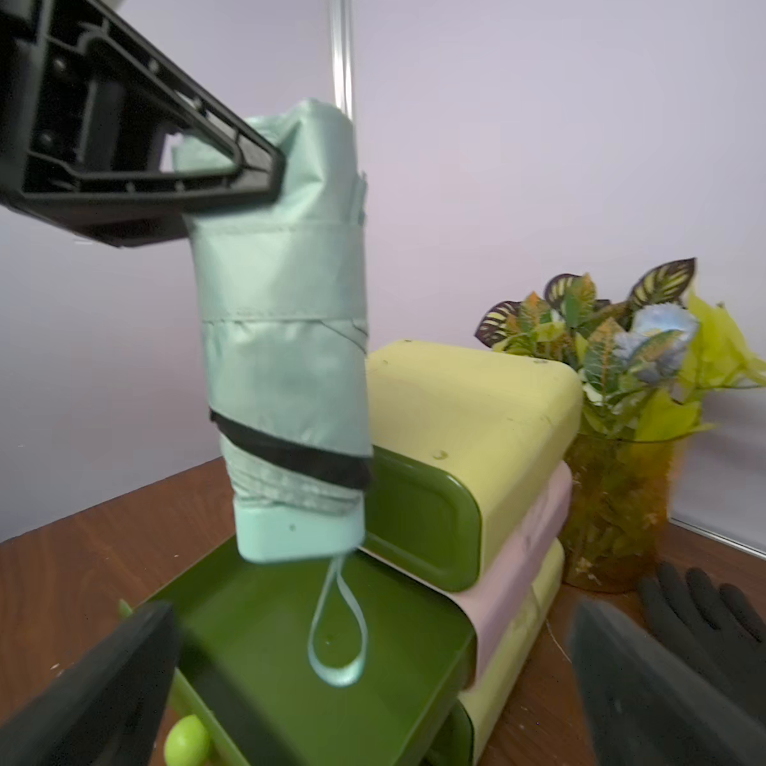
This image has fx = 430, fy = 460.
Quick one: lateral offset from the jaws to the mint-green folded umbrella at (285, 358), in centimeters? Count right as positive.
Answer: -2.6
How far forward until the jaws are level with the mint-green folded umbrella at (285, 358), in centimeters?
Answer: 7.8
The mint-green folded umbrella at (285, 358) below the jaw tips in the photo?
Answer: no
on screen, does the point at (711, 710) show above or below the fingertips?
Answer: below
